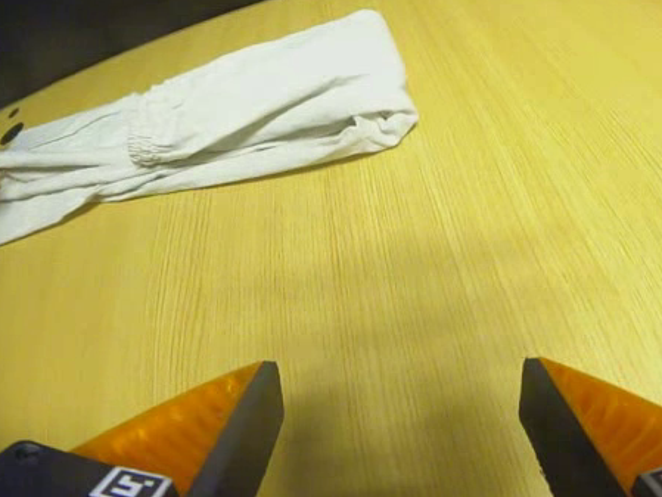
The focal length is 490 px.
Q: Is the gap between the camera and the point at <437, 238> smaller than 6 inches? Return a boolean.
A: False
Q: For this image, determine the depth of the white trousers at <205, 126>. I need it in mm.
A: Around 415 millimeters.
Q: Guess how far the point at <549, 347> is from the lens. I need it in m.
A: Close to 0.243 meters.
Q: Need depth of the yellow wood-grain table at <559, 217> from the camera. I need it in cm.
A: 28.7 centimeters.
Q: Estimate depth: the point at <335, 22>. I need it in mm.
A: Maybe 459 millimeters.
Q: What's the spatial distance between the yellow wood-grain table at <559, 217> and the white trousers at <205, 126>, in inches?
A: About 12.5 inches.
